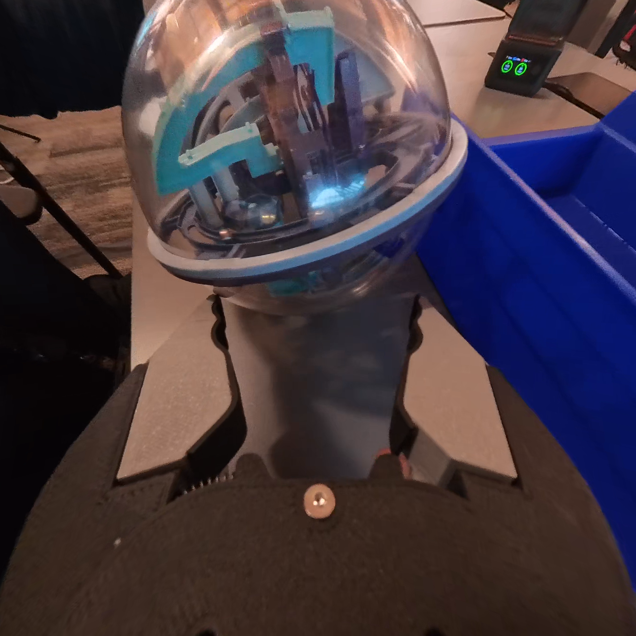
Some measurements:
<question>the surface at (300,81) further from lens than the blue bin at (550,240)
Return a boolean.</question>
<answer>False</answer>
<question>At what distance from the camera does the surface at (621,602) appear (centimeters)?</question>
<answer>4.2</answer>
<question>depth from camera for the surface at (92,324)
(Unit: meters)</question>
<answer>0.255</answer>
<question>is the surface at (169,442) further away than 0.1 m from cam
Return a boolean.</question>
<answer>False</answer>
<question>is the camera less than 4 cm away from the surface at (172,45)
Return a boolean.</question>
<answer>False</answer>
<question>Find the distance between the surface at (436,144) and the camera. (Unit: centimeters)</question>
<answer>9.6</answer>
